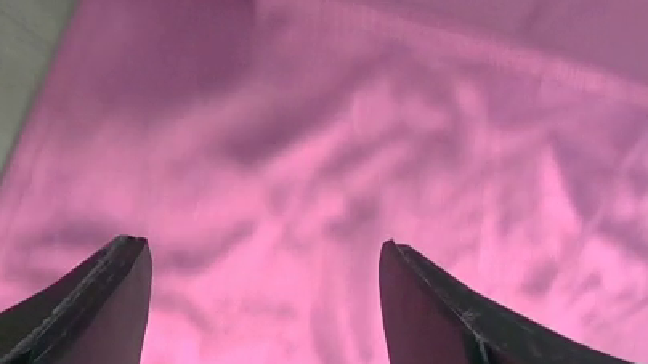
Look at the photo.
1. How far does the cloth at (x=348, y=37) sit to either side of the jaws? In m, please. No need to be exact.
right: 0.03
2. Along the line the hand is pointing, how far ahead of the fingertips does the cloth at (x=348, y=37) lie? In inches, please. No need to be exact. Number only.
3
